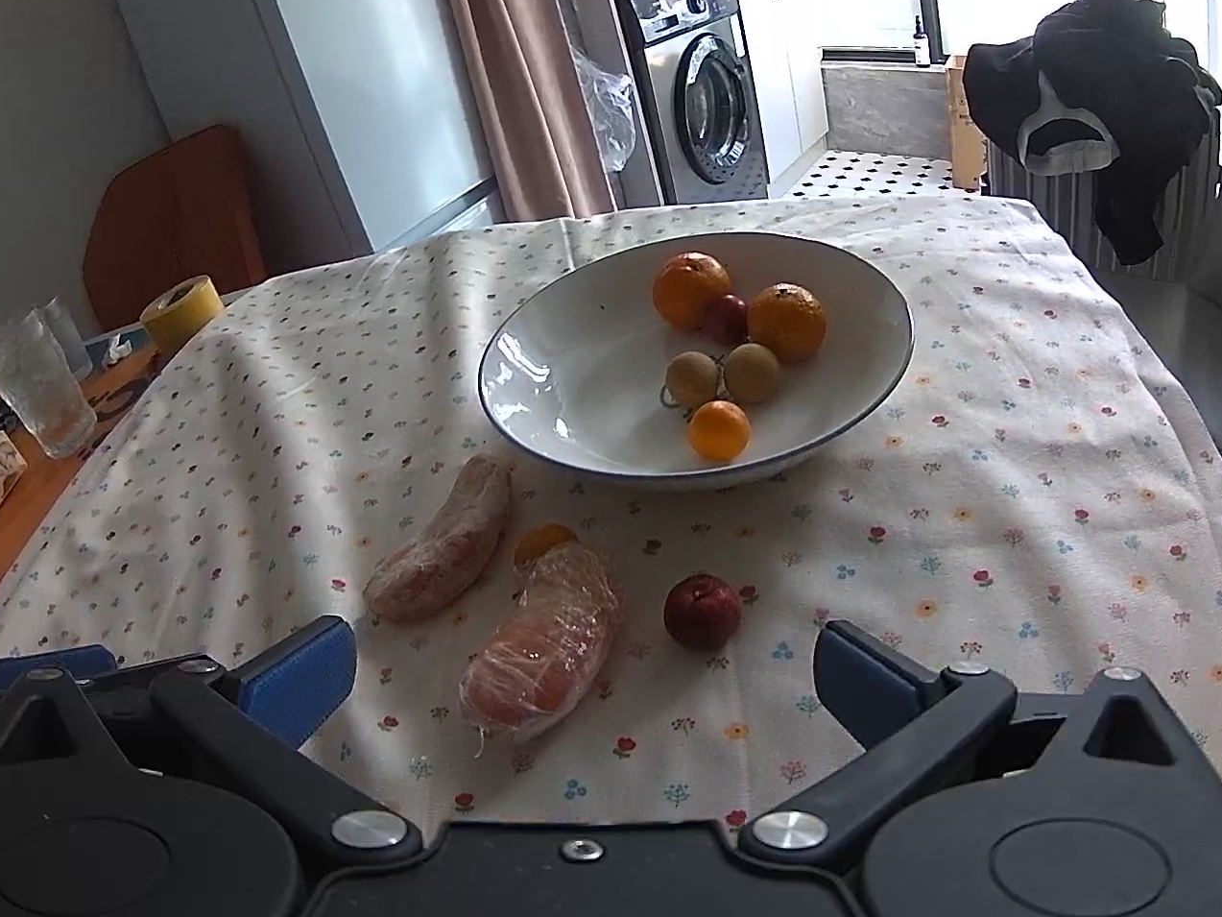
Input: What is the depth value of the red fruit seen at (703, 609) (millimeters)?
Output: The depth is 234 millimeters.
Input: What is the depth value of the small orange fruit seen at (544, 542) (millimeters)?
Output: The depth is 277 millimeters.
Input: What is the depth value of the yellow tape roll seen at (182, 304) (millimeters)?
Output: The depth is 576 millimeters.
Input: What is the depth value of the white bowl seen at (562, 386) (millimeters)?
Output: The depth is 367 millimeters.
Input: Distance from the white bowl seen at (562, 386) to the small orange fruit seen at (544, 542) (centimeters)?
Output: ~11.3 centimeters
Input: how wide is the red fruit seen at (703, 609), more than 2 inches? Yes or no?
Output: no
